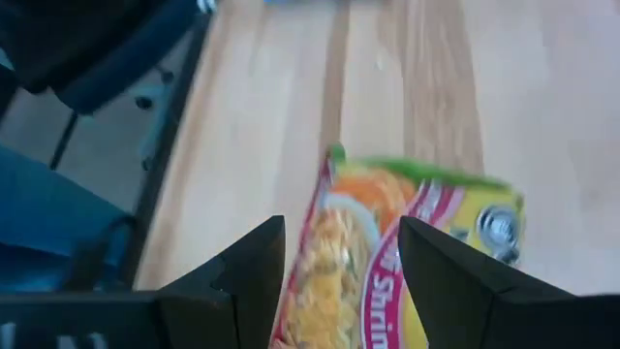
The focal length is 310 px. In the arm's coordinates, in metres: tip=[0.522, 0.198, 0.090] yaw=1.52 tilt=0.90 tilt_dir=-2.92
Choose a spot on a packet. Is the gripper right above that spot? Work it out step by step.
Packet: at (347, 308)
Spot straight below the gripper: (368, 261)
Error right in the picture: about -0.012 m
Error up in the picture: about -0.021 m
Picture right, in the arm's axes = (cos(yaw), sin(yaw)) = (cos(1.52), sin(1.52)) = (0.051, 0.999)
Picture up, in the arm's axes = (-sin(yaw), cos(yaw)) = (-0.999, 0.051)
Move = error right * picture right + error up * picture up = -0.012 * (0.051, 0.999) + (-0.021) * (-0.999, 0.051) = (0.020, -0.013) m
Goal = tip + move = (0.522, 0.198) + (0.020, -0.013) = (0.542, 0.185) m
Length of the move = sqrt(0.020^2 + (-0.013)^2) = 0.024 m
Lined up (within 0.02 m)? 0.024 >= 0.02, so no
